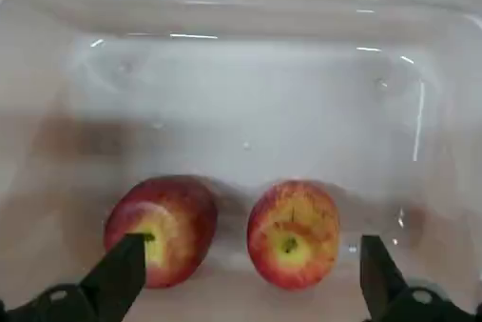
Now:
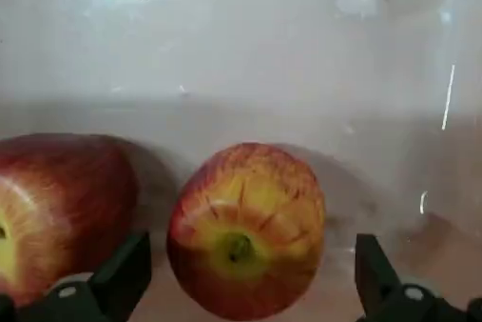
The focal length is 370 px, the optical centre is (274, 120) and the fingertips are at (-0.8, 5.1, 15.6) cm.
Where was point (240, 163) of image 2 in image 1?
[289, 195]
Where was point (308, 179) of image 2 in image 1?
[329, 205]
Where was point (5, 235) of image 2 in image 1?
[155, 239]
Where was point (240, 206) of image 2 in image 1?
[292, 221]
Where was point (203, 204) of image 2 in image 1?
[270, 220]
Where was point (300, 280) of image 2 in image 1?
[327, 264]
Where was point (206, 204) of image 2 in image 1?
[272, 220]
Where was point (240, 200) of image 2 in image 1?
[292, 218]
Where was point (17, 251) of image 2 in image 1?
[166, 248]
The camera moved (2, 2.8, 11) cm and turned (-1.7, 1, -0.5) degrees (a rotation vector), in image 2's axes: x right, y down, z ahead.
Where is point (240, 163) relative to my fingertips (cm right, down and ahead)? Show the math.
In image 1: (289, 195)
Lens distortion: small
Without the rotation = (289, 195) rotated by (1.7, -1, 0.5) degrees = (282, 184)
Disparity in x = 282 - 240 = 42 px
Pixels from centre = 282 - 274 = 8 px
Depth = (focal length · move right - pixels from centre · move ahead) / disparity = (370 · 2 - 8 · 11) / 42 = (740 - 88) / 42 = 652 / 42 = 15.5 cm
Right of the camera = (x - centre x) · depth / focal length = (240 - 274) · 15.5 / 370 = -1.4 cm
Down from the camera = (y - centre y) · depth / focal length = (163 - 120) · 15.5 / 370 = 1.8 cm
Offset = (right, down, depth) - fingertips = (-1.4, 1.8, 15.5) - (-0.8, 5.1, 15.6) = (-0.6, -3.3, -0.1) cm
Would the fingertips close on that exact spot? no
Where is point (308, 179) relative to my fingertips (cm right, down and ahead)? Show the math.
In image 1: (329, 205)
Lens distortion: small
Without the rotation = (329, 205) rotated by (1.7, -1, 0.5) degrees = (321, 194)
Disparity in y = 194 - 179 = 15 px
Pixels from centre = 194 - 120 = 74 px
Depth = (focal length · move down - pixels from centre · move ahead) / disparity = (370 · 2.8 - 74 · 11) / 15 = (1036 - 814) / 15 = 222 / 15 = 14.8 cm
Right of the camera = (x - centre x) · depth / focal length = (308 - 274) · 14.8 / 370 = 1.4 cm
Down from the camera = (y - centre y) · depth / focal length = (179 - 120) · 14.8 / 370 = 2.4 cm
Offset = (right, down, depth) - fingertips = (1.4, 2.4, 14.8) - (-0.8, 5.1, 15.6) = (2.2, -2.7, -0.8) cm
Would the fingertips close on that exact spot? no
